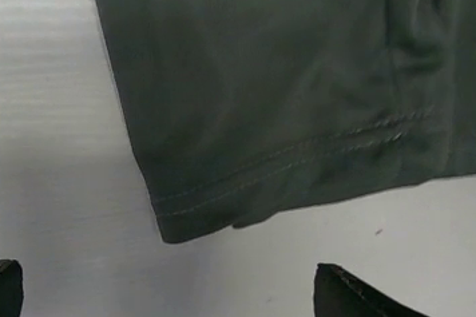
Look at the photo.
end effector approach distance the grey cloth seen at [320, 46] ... 3 in.
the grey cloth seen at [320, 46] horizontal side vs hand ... Right.
